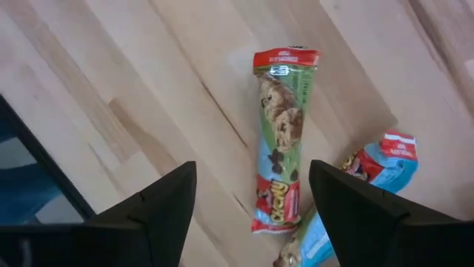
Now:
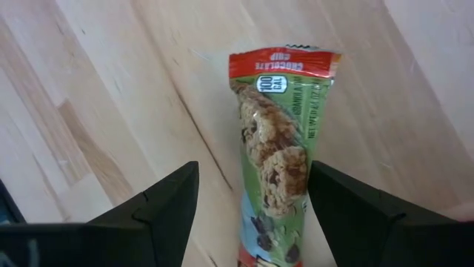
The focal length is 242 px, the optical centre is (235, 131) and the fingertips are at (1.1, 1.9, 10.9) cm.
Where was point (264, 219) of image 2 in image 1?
[276, 154]
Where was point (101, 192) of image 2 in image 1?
[149, 165]
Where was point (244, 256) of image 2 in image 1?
[262, 182]
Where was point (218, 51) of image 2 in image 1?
[230, 52]
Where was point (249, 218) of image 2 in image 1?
[266, 156]
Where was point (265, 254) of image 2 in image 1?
[277, 176]
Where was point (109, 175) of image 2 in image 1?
[154, 151]
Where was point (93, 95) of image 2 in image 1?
[137, 92]
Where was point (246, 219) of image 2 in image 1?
[263, 158]
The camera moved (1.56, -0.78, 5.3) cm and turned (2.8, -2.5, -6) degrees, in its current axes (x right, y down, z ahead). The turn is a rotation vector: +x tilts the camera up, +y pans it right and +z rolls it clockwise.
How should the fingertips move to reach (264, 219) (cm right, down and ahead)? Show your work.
In image 1: (276, 154)
Lens distortion: small
Corrected for the turn = (276, 154) rotated by (-2.8, 2.5, 6) degrees = (284, 171)
Parallax in y = 171 - 219 = -48 px
Pixels from centre = 171 - 131 = 40 px
Depth = (focal length × move down - pixels from centre × move ahead) / parallax = (242 × (-0.78) - 40 × 5.3) / (-48) = (-188.76 - 212) / (-48) = -400.76 / (-48) = 8.3 cm
Right of the camera = (x - centre x) × depth / focal length = (264 - 235) × 8.3 / 242 = 1.0 cm
Down from the camera = (y - centre y) × depth / focal length = (219 - 131) × 8.3 / 242 = 3.0 cm
Offset = (right, down, depth) - fingertips = (1.0, 3.0, 8.3) - (1.1, 1.9, 10.9) = (-0.1, 1.1, -2.6) cm
Between the fingers? maybe
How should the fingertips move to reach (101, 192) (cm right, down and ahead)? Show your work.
In image 1: (149, 165)
Lens distortion: small
Corrected for the turn = (149, 165) rotated by (-2.8, 2.5, 6) degrees = (156, 168)
Parallax in x = 156 - 101 = 55 px
Pixels from centre = 156 - 235 = -79 px
Depth = (focal length × move right - pixels from centre × move ahead) / parallax = (242 × 1.56 - (-79) × 5.3) / 55 = (377.52 - (-418.7)) / 55 = 796.22 / 55 = 14.5 cm
Right of the camera = (x - centre x) × depth / focal length = (101 - 235) × 14.5 / 242 = -8.0 cm
Down from the camera = (y - centre y) × depth / focal length = (192 - 131) × 14.5 / 242 = 3.7 cm
Offset = (right, down, depth) - fingertips = (-8.0, 3.7, 14.5) - (1.1, 1.9, 10.9) = (-9.1, 1.8, 3.6) cm
Between the fingers? no
